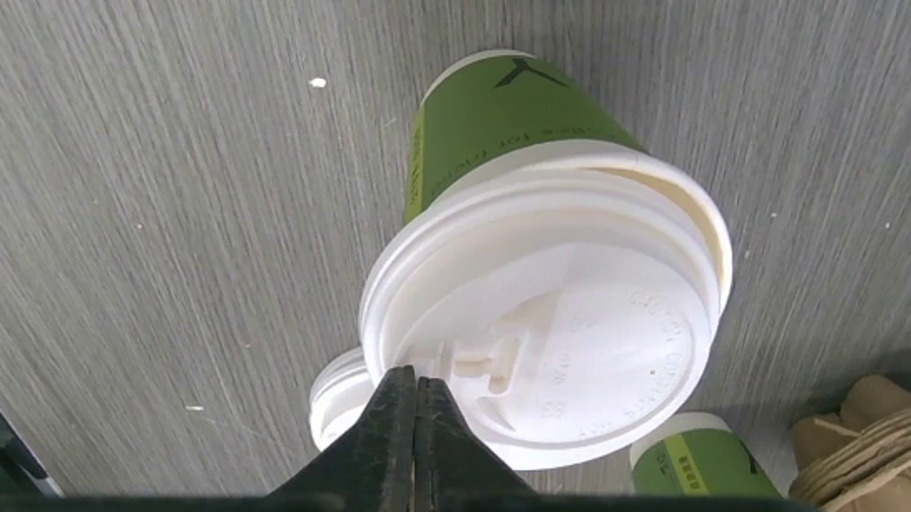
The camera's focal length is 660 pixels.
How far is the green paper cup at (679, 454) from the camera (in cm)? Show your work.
Physical span ≈ 6.3 cm
Endpoints: (630, 454), (751, 456)
Apparent span = √((751 − 630)² + (456 − 454)²) = 121 px
Depth = focal length × physical span ÷ apparent span = 660 × 6.3 ÷ 121 = 34.4 cm
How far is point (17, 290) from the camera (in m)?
0.28
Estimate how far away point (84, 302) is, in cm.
28.9
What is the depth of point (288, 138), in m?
0.25
